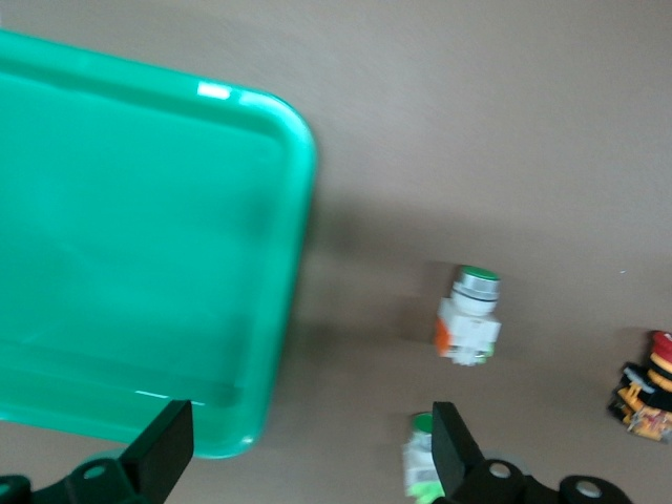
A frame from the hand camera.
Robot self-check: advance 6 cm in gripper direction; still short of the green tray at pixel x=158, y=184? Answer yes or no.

Yes.

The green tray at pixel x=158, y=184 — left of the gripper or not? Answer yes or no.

Yes.

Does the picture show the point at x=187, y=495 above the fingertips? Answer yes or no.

No.

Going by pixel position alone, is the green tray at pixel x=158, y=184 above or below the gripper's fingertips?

Above.

